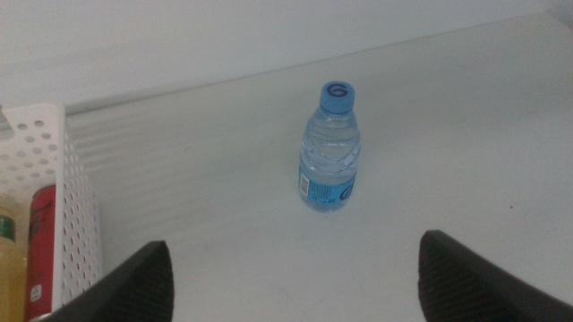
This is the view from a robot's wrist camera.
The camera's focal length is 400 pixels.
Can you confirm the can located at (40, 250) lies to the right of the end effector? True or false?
False.
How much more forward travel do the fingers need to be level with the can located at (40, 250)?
About 22 cm.
